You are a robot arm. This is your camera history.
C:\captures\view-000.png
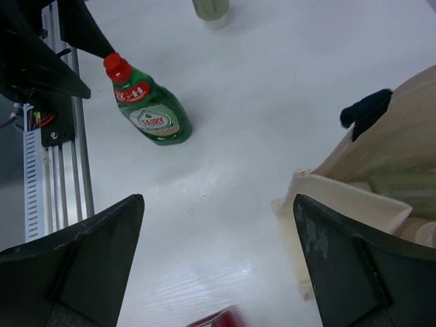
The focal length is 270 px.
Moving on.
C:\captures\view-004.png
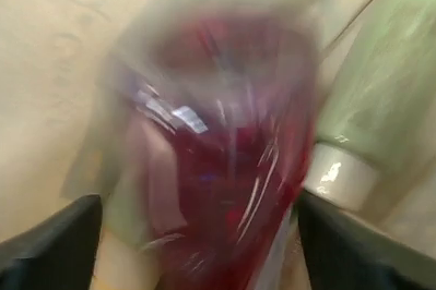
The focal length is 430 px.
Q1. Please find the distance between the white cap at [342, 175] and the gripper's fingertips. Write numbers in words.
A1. One hundred seventy-five millimetres

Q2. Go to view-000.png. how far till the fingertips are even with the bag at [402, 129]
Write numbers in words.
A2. One hundred thirty-four millimetres

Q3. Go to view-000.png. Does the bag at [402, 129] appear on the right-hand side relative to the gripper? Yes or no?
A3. Yes

